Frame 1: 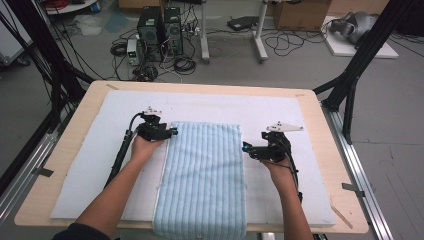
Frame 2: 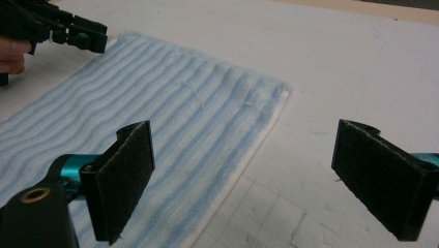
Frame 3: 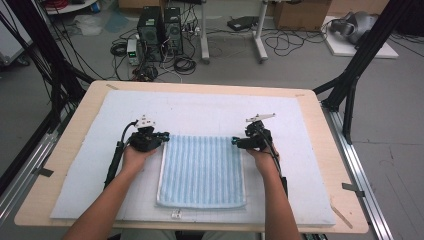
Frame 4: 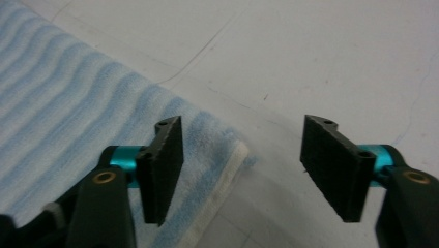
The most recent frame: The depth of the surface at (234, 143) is 11.1 centimetres.
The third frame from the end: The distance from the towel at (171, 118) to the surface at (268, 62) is 12.3 centimetres.
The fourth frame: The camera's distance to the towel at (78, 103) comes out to 15.2 centimetres.
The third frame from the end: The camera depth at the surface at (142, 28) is 34.2 centimetres.
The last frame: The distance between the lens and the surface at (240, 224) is 10.9 centimetres.
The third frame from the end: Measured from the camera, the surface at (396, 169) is 6.8 centimetres away.
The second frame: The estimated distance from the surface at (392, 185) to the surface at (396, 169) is 0.5 centimetres.
